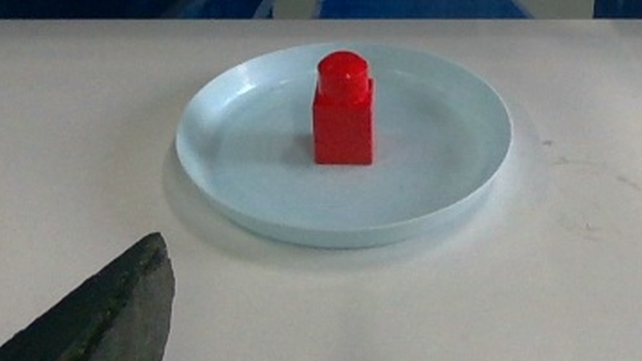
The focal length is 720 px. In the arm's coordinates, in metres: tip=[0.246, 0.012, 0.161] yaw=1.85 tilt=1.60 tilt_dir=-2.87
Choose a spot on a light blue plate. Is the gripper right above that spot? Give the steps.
Light blue plate: pixel (439, 174)
Going straight down, the gripper lands: below the image
Gap right in the image ≈ 0.011 m
Gap up in the image ≈ 0.242 m
Image right, in the arm's axes = (cos(yaw), sin(yaw)) = (cos(1.85), sin(1.85)) = (-0.276, 0.961)
Image up, in the arm's axes = (-sin(yaw), cos(yaw)) = (-0.961, -0.276)
Move = gap right × image right + gap up × image up = 0.011 × (-0.276, 0.961) + 0.242 × (-0.961, -0.276) = (-0.236, -0.056) m
Target = tip + move = (0.246, 0.012) + (-0.236, -0.056) = (0.010, -0.044) m
Length of the move = √((-0.236)² + (-0.056)²) = 0.243 m
Lined up (within 0.02 m)? 0.243 ≥ 0.02, so no
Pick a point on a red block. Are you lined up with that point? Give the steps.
Red block: pixel (344, 109)
Going straight down, the gripper lands: below the image
Gap right in the image ≈ -0.039 m
Gap up in the image ≈ 0.245 m
Image right, in the arm's axes = (cos(yaw), sin(yaw)) = (cos(1.85), sin(1.85)) = (-0.276, 0.961)
Image up, in the arm's axes = (-sin(yaw), cos(yaw)) = (-0.961, -0.276)
Move = gap right × image right + gap up × image up = -0.039 × (-0.276, 0.961) + 0.245 × (-0.961, -0.276) = (-0.225, -0.105) m
Target = tip + move = (0.246, 0.012) + (-0.225, -0.105) = (0.021, -0.093) m
Length of the move = √((-0.225)² + (-0.105)²) = 0.248 m
Lined up (within 0.02 m)? 0.248 ≥ 0.02, so no
